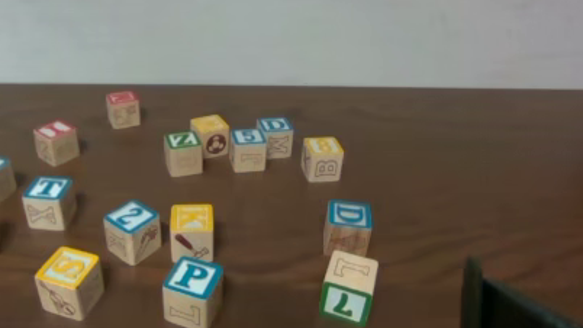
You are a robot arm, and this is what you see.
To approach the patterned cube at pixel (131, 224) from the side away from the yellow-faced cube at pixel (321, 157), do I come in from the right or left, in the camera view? left
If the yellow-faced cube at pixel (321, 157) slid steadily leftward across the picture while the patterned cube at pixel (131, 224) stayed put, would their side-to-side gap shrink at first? yes
